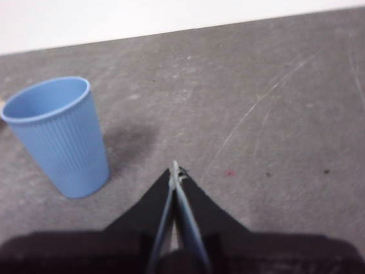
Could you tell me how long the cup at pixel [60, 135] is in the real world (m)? 0.124
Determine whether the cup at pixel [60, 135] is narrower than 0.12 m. Yes.
